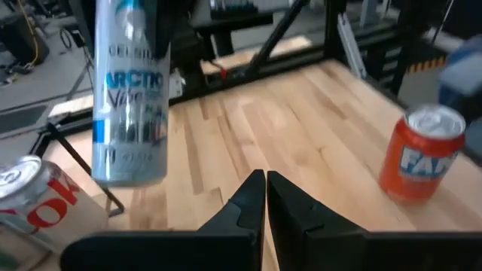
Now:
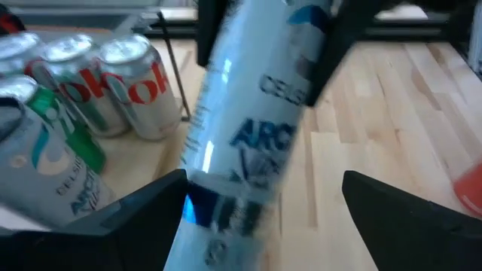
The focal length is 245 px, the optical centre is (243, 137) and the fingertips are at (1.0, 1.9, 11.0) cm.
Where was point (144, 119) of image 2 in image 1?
[60, 237]
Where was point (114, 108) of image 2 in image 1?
[22, 240]
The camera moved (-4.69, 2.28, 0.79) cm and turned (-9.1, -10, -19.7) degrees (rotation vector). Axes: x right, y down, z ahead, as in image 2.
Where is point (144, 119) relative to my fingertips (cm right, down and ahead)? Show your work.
Same point in image 1: (60, 237)
Lens distortion: small, but there's too little parallax to triangulate reliably
Depth by eye ≈ 29.4 cm
Right of the camera = (x - centre x) × depth / focal length = (144 - 243) × 29.4 / 245 = -11.9 cm
Down from the camera = (y - centre y) × depth / focal length = (119 - 137) × 29.4 / 245 = -2.2 cm
From the fingertips = (right, down, depth) - fingertips = (-11.9, -2.2, 29.4) - (1.0, 1.9, 11.0) = (-12.9, -4.1, 18.4) cm
If I closed now, would that point be between the fingertips? no
